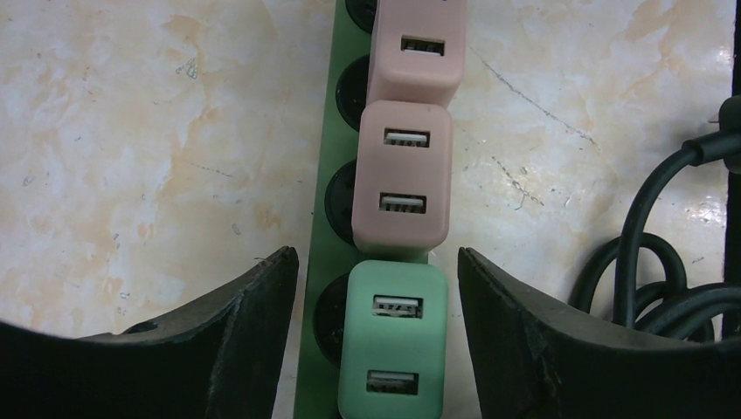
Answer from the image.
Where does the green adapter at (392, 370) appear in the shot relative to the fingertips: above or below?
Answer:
In the shot, the green adapter at (392, 370) is below the fingertips.
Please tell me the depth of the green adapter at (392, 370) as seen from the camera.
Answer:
I'd say 9.0 centimetres.
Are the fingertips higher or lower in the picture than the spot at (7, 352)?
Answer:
The fingertips are higher in the picture.
